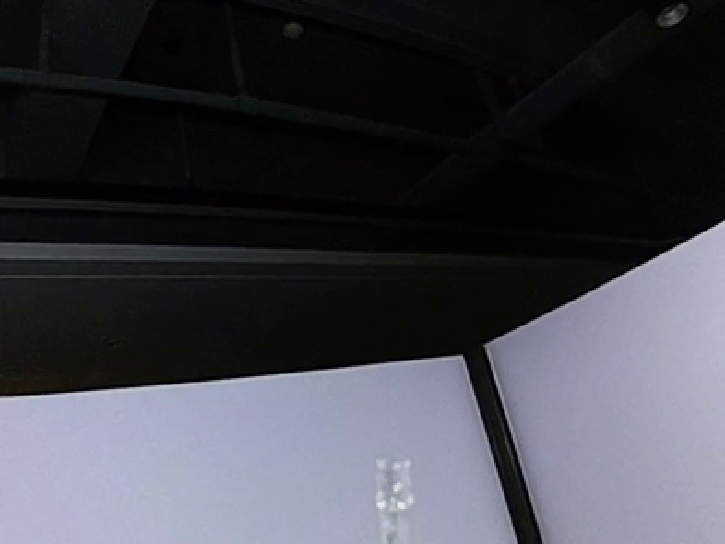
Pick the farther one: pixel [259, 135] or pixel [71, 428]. pixel [259, 135]
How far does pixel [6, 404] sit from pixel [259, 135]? 274 cm
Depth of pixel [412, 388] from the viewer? 98 cm
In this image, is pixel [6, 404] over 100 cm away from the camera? no
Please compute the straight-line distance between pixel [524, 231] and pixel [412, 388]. 312 cm
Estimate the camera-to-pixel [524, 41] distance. 260 cm
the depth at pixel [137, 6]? 190 cm
